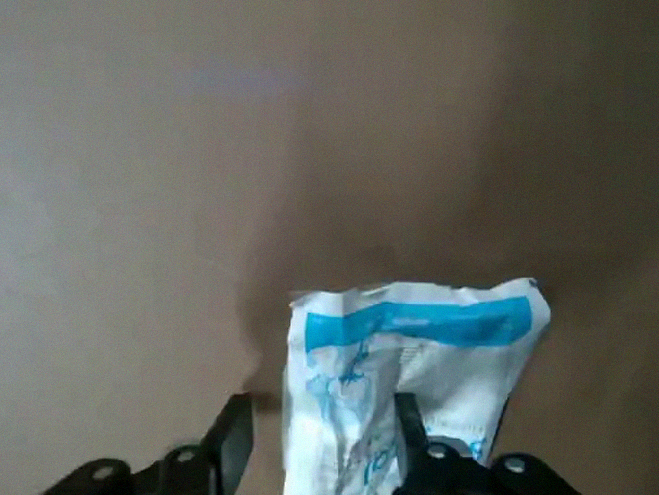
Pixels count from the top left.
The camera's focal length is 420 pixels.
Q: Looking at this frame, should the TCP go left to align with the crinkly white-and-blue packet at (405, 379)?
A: nope
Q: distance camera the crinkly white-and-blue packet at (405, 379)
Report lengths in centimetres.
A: 14.2
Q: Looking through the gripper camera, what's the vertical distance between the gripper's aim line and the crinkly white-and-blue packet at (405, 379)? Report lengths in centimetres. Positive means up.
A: +1.7
